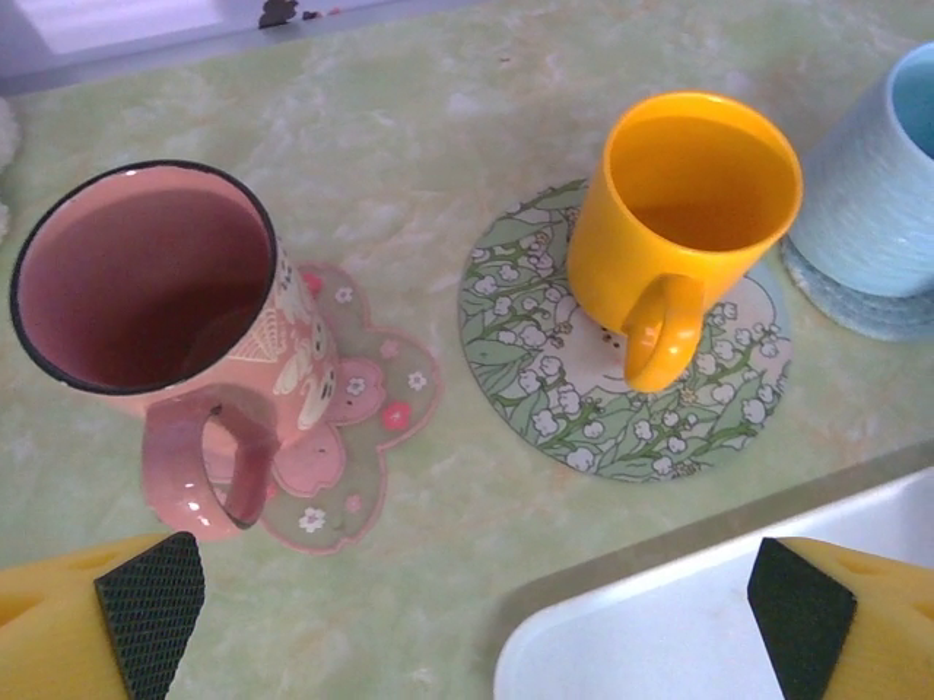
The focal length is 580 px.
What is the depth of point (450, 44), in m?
0.388
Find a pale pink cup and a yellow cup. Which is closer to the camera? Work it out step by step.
Pale pink cup: at (161, 299), depth ≈ 25.3 cm
Yellow cup: at (698, 183), depth ≈ 28.1 cm
Depths: 25.3 < 28.1
Answer: pale pink cup
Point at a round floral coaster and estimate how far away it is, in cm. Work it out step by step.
Position in the image: (546, 365)
Opposite edges: (465, 272), (771, 414)
Size in the image = √((771 − 465)² + (414 − 272)²) = 337 px
Actual size ≈ 17.8 cm
Depth = focal length × actual size ÷ size in the image = 580 × 17.8 ÷ 337 = 30.6 cm
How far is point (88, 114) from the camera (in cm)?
36.3
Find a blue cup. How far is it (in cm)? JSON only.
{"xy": [864, 226], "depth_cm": 28.1}
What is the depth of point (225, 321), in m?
0.294
